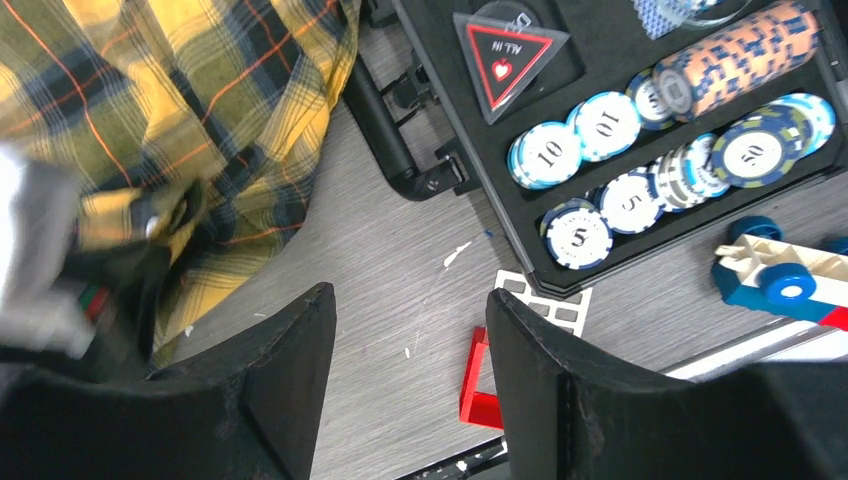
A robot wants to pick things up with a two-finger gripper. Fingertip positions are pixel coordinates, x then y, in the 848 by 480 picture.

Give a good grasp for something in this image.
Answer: [[447, 374], [490, 373]]

